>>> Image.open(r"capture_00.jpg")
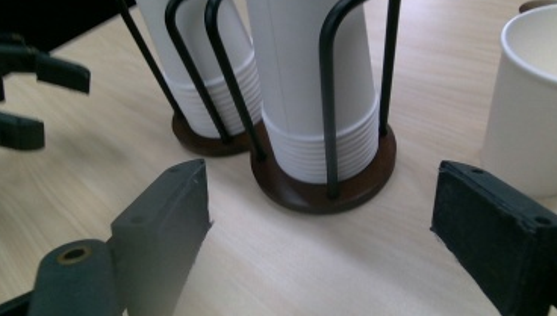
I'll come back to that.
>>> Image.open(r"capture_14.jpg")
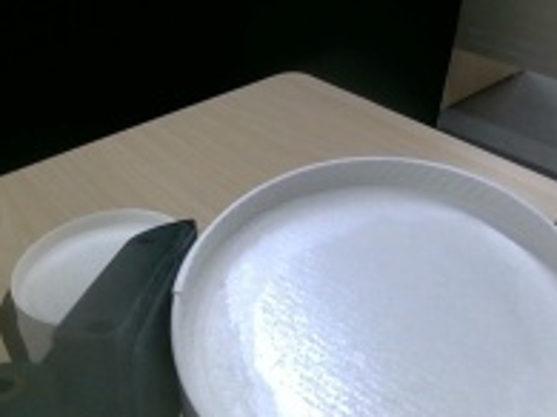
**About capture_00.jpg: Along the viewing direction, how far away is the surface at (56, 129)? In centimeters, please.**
35.7 centimetres

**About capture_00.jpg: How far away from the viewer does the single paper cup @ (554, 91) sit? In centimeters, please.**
14.0 centimetres

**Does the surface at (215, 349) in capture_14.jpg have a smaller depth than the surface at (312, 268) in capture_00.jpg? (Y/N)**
Y

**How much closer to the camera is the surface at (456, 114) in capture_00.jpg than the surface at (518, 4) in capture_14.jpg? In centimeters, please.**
145.1 centimetres

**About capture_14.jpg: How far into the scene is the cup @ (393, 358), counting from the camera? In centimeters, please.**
7.7 centimetres

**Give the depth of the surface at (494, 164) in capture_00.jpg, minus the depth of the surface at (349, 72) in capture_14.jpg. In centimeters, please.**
-104.3 centimetres

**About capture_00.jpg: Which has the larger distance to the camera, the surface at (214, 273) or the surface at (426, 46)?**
the surface at (426, 46)

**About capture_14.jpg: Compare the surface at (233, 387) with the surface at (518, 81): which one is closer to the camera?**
the surface at (233, 387)

